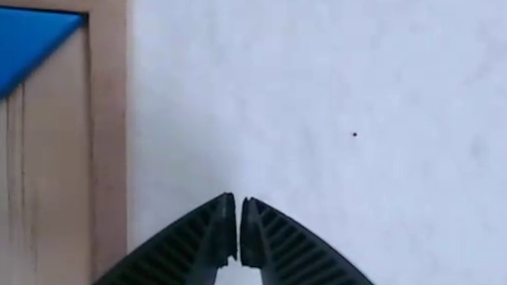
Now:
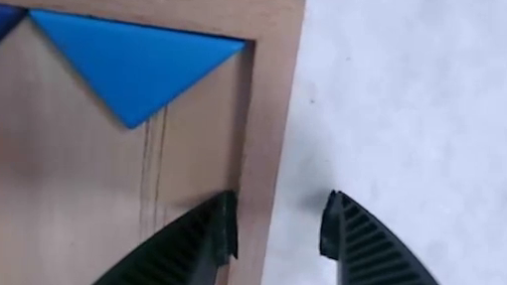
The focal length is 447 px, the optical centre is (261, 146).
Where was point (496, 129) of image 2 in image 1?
[278, 75]
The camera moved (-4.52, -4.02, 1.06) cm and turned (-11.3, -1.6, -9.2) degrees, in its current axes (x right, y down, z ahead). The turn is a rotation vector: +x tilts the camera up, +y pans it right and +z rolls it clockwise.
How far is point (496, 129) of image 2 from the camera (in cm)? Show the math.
Match in image 1: (278, 75)
Lens distortion: small
With the camera's turn undone = (278, 75) rotated by (11.3, 1.6, 9.2) degrees = (311, -14)
Shift in x = 311 - 496 = -185 px
Pixels from centre = 311 - 261 = 50 px
Depth = (focal length * move right - pixels from centre * move ahead) / shift = (447 * (-4.52) - 50 * 1.06) / (-185) = (-2020.44 - 53) / (-185) = -2073.44 / (-185) = 11.2 cm
